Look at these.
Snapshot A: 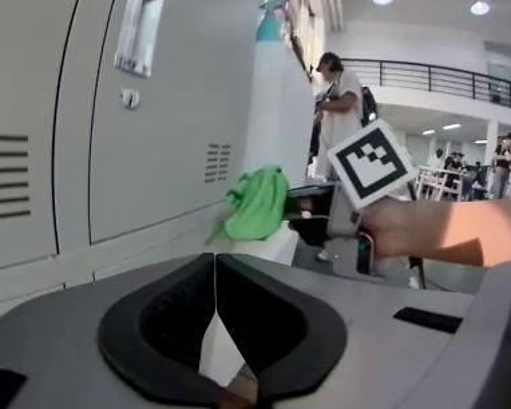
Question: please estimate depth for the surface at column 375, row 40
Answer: It's 437.3 centimeters away.

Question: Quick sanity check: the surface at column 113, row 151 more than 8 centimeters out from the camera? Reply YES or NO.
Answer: YES

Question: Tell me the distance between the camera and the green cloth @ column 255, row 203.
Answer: Maybe 25.3 centimeters.

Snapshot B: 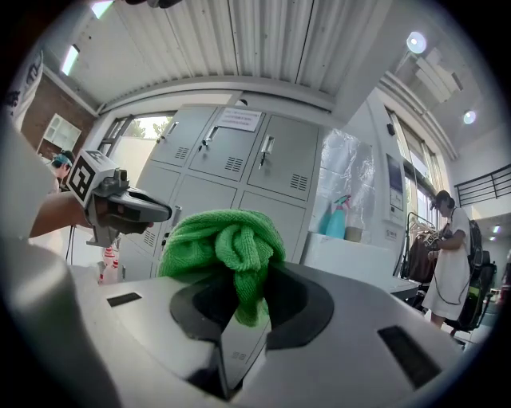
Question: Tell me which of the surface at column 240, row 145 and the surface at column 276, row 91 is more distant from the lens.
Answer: My answer is the surface at column 276, row 91.

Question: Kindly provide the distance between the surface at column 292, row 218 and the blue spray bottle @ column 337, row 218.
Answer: Somewhere around 22.1 centimeters.

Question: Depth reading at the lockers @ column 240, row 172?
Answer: Roughly 51.4 centimeters from the viewpoint.

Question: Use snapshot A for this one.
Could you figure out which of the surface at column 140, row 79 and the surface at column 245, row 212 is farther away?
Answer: That would be the surface at column 245, row 212.

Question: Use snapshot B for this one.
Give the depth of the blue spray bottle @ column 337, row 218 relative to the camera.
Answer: It's roughly 48.4 centimeters from the lens.

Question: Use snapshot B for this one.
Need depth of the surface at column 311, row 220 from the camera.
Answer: It's about 54.5 centimeters away.

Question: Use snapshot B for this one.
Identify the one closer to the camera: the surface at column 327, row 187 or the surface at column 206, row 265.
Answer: The nearer one is the surface at column 206, row 265.

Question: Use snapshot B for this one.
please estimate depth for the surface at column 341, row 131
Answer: It's 64.4 centimeters away.

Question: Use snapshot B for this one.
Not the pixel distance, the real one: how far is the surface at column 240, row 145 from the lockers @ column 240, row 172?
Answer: They're about 13.5 centimeters apart.

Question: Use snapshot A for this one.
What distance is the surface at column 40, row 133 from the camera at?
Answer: Roughly 8.7 centimeters.

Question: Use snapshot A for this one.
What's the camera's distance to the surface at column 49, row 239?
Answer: Somewhere near 11.6 centimeters.

